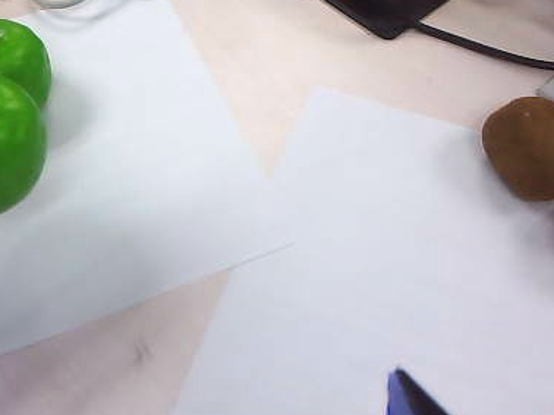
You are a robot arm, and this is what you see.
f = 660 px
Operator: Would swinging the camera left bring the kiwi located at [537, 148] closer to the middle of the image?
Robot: no
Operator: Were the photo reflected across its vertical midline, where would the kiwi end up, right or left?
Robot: left
